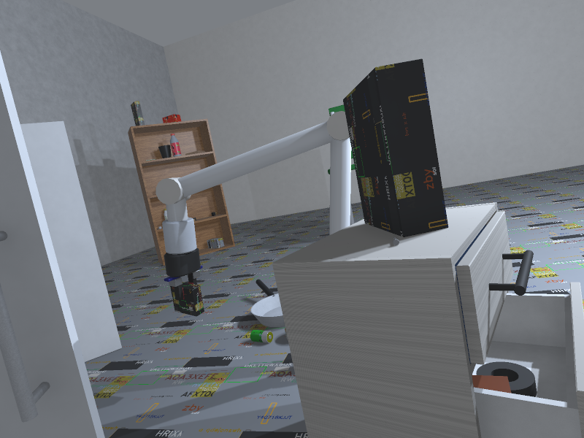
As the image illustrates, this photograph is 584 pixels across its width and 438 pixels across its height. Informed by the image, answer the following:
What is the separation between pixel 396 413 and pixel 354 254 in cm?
18.0

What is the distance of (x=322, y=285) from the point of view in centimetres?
43.5

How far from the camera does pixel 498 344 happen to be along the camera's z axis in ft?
1.970

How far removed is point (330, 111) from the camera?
2.446 m

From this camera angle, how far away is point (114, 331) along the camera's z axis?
125.3 centimetres

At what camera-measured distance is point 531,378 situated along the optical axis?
472 millimetres

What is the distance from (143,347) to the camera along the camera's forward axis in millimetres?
1240

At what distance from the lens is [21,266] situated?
0.311 meters

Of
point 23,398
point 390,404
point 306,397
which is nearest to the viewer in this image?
point 23,398

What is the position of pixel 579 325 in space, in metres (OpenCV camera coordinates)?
(0.325, 0.121, 0.422)

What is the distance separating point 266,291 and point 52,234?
0.733 meters

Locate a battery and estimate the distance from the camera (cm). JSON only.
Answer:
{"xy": [261, 336], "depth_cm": 107.4}

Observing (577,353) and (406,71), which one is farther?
(406,71)

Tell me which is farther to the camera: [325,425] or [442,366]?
[325,425]

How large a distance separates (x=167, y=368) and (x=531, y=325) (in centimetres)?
89.3

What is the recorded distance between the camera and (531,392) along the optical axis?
460 mm

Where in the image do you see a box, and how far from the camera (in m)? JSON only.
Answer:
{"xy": [396, 150], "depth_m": 0.462}

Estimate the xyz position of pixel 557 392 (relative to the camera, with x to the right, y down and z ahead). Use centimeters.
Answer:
(33.0, 21.6, 46.6)

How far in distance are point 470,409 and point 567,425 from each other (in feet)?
0.256
